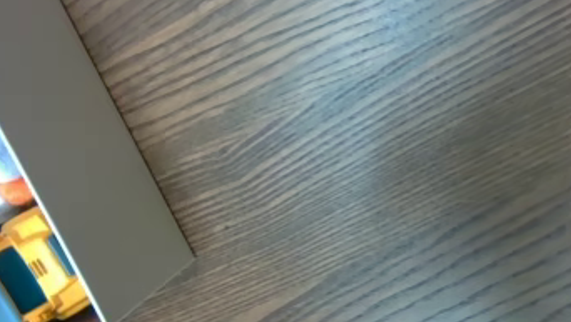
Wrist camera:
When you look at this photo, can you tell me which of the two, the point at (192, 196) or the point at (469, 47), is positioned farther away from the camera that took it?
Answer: The point at (192, 196)
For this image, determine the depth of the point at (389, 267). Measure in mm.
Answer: 295 millimeters
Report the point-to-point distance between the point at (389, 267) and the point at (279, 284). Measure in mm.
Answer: 65 millimeters
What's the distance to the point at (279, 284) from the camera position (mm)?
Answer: 314 millimeters
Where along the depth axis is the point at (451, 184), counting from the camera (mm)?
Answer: 279 millimeters
